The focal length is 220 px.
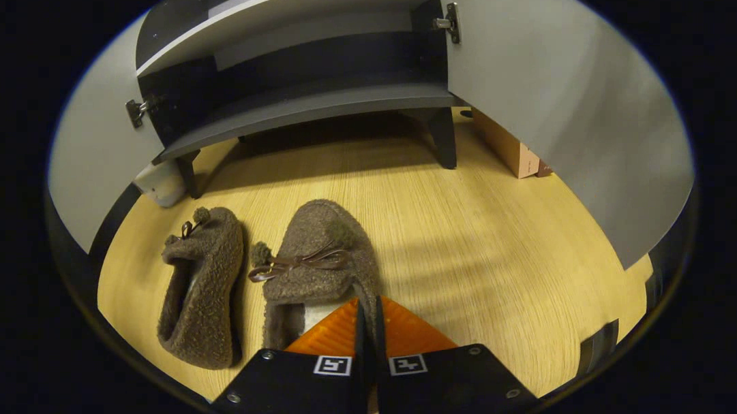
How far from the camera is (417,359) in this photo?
0.064m

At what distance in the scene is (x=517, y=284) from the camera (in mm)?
178

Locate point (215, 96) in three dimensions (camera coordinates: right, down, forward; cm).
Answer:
(-38.8, -31.1, 37.7)

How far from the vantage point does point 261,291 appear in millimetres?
207

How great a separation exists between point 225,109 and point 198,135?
150 mm

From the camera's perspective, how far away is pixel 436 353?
0.215ft

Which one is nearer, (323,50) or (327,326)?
(327,326)

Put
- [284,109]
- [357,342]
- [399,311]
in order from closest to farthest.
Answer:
1. [357,342]
2. [399,311]
3. [284,109]

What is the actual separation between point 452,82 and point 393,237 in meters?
0.229

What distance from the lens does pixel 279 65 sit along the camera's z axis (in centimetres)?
38.1

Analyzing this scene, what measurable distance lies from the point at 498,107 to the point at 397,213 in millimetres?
183

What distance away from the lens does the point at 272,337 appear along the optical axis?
11.6cm

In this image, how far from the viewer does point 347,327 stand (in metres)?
0.102

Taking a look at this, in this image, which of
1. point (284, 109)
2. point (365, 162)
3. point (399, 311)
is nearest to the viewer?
point (399, 311)

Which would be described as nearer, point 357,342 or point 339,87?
point 357,342

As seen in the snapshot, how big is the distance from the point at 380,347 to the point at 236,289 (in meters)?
0.208

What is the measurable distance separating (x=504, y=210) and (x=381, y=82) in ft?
0.966

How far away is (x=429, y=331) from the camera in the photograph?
9.4cm

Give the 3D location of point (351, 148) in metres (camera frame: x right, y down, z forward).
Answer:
(-0.032, -0.127, 0.399)

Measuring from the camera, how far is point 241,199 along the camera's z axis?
1.074 feet

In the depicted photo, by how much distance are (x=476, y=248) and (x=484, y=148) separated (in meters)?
0.251

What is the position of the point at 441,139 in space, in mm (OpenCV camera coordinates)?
(111, -114, 301)

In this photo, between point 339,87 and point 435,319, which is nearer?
point 435,319
